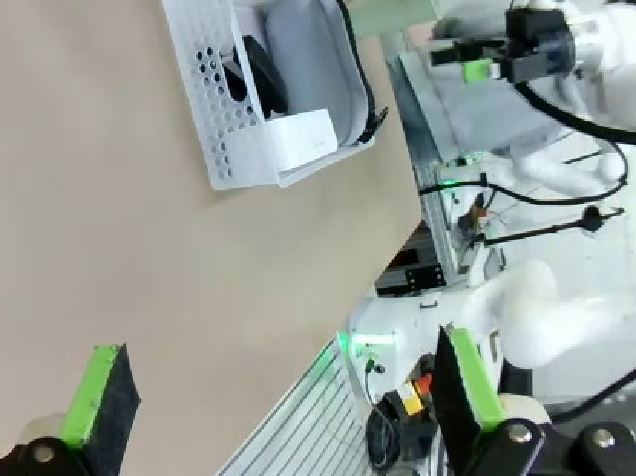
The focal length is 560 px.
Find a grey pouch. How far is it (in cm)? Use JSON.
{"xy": [307, 25], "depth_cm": 62.5}
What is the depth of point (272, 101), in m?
0.619
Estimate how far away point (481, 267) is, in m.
2.086
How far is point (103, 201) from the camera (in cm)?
38.8
